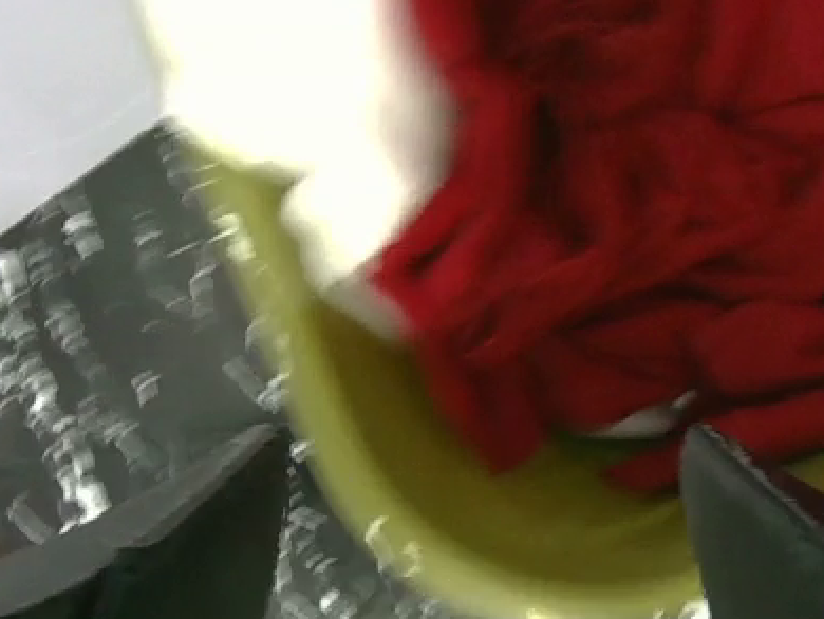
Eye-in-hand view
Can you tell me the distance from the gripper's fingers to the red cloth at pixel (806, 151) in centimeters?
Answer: 17.9 cm
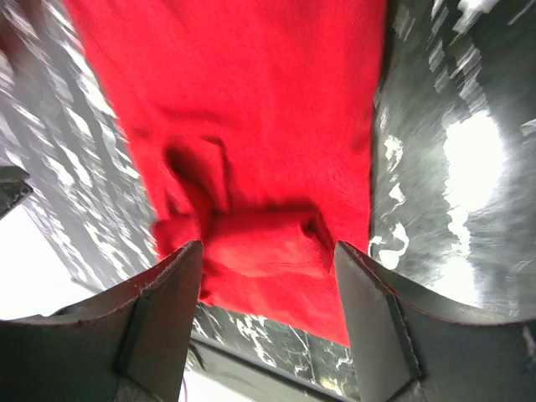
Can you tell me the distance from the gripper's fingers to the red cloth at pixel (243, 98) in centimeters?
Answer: 12.2 cm
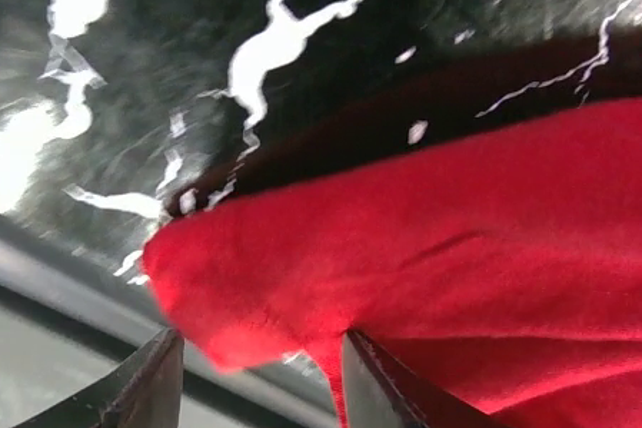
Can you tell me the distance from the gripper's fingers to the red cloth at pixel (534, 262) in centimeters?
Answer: 6.9 cm
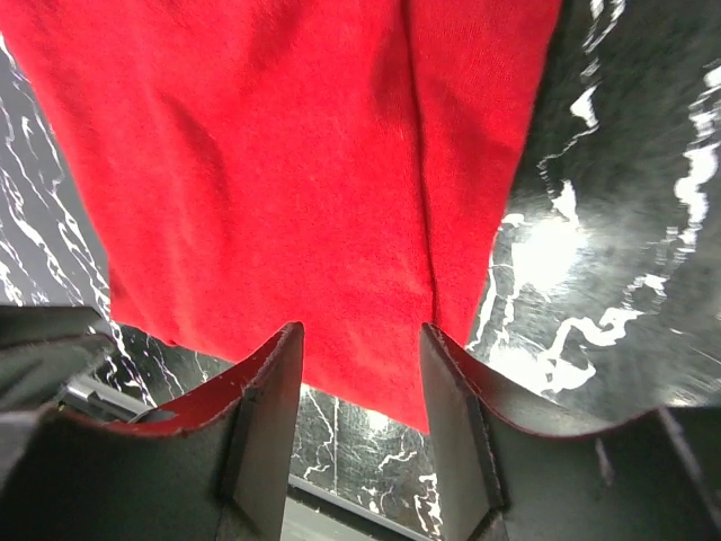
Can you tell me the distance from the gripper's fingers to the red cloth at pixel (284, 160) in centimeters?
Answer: 8.9 cm
